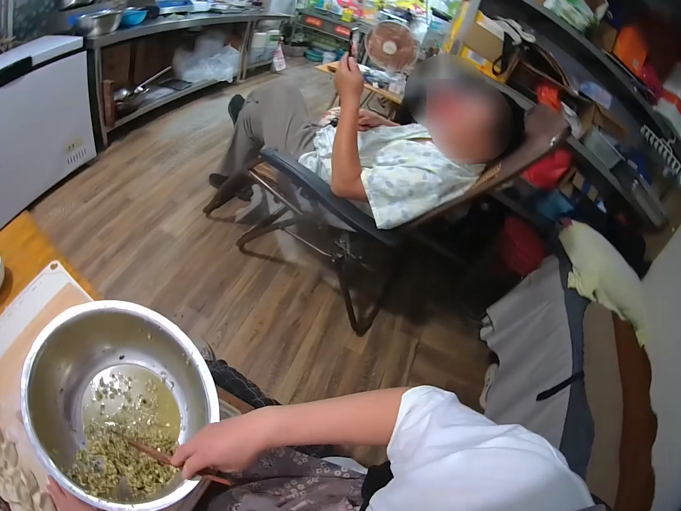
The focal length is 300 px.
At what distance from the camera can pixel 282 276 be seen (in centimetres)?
136.2

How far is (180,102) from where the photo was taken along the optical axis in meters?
2.10

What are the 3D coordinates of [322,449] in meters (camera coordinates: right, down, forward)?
(-0.023, 0.345, 0.453)

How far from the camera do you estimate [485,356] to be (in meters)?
1.41

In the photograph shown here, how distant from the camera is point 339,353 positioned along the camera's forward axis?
1.19 meters

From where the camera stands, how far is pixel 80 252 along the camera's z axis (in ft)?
3.29

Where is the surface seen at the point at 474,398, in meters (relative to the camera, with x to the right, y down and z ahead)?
(0.662, 0.694, 1.238)

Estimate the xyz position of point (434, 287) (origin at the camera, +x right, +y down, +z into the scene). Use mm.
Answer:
(497, 169, 1537)

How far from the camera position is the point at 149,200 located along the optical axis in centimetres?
134.4

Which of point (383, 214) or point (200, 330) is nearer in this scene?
point (383, 214)

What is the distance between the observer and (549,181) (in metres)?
1.29

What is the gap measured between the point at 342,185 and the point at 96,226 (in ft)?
4.09

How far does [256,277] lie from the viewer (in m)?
1.32

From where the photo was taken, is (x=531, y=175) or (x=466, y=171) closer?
(x=466, y=171)

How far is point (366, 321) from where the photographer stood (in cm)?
134.2

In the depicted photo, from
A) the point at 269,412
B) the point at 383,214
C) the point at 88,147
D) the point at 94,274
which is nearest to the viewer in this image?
the point at 269,412

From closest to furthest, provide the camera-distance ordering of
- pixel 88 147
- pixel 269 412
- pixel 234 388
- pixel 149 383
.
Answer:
pixel 269 412, pixel 149 383, pixel 234 388, pixel 88 147

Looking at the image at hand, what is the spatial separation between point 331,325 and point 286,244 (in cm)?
47.9

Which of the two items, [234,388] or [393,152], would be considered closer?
[234,388]

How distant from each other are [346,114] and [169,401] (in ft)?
2.63

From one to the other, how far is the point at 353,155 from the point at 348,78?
22.5 cm

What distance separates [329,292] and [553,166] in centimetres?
136.0

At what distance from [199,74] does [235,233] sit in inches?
68.89
